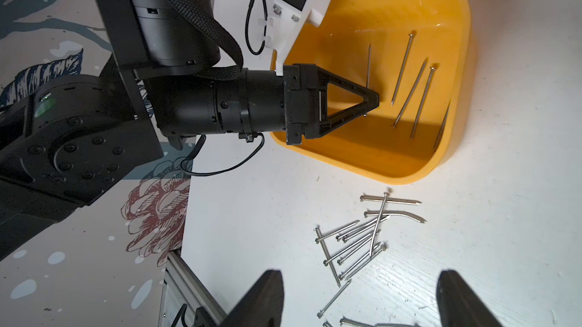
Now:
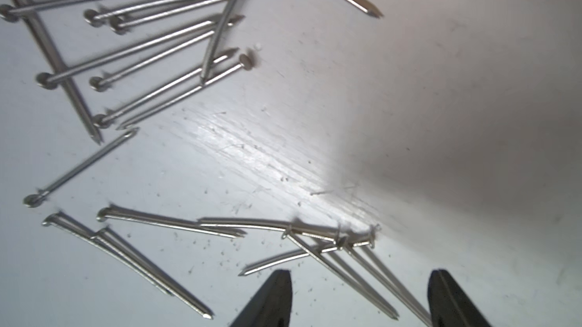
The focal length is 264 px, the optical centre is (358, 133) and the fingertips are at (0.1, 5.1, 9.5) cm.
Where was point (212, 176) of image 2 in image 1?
[378, 300]
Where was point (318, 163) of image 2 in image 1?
[418, 291]
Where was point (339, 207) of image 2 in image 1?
[433, 316]
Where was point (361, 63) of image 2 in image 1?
[423, 241]
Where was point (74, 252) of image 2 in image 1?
out of view
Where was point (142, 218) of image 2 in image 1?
[354, 324]
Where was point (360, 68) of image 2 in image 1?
[424, 243]
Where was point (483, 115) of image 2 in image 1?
[483, 259]
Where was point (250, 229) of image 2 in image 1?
out of view
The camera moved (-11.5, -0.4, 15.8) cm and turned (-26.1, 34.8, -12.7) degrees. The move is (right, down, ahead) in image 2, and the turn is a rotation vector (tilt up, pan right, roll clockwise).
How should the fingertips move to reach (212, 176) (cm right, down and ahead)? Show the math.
Match in image 1: (378, 300)
Lens distortion: small
With the camera's turn undone = (378, 300) rotated by (26.1, -34.8, 12.7) degrees = (186, 156)
Disparity in x = 186 - 212 = -26 px
Pixels from centre = 186 - 358 = -172 px
Depth = (focal length · move right - pixels from centre · move ahead) / disparity = (264 · (-11.5) - (-172) · 15.8) / (-26) = (-3036 - (-2717.6)) / (-26) = -318.4 / (-26) = 12.2 cm
Right of the camera = (x - centre x) · depth / focal length = (212 - 358) · 12.2 / 264 = -6.7 cm
Down from the camera = (y - centre y) · depth / focal length = (176 - 133) · 12.2 / 264 = 2.0 cm
From the fingertips = (right, down, depth) - fingertips = (-6.7, 2.0, 12.2) - (0.1, 5.1, 9.5) = (-6.8, -3.1, 2.7) cm
Between the fingers? no
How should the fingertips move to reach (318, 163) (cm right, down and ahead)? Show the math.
Match in image 1: (418, 291)
Lens distortion: small
With the camera's turn undone = (418, 291) rotated by (26.1, -34.8, 12.7) degrees = (231, 150)
Disparity in x = 231 - 318 = -87 px
Pixels from centre = 231 - 358 = -127 px
Depth = (focal length · move right - pixels from centre · move ahead) / disparity = (264 · (-11.5) - (-127) · 15.8) / (-87) = (-3036 - (-2006.6)) / (-87) = -1029.4 / (-87) = 11.8 cm
Right of the camera = (x - centre x) · depth / focal length = (318 - 358) · 11.8 / 264 = -1.8 cm
Down from the camera = (y - centre y) · depth / focal length = (163 - 133) · 11.8 / 264 = 1.3 cm
From the fingertips = (right, down, depth) - fingertips = (-1.8, 1.3, 11.8) - (0.1, 5.1, 9.5) = (-1.9, -3.8, 2.3) cm
Between the fingers? no
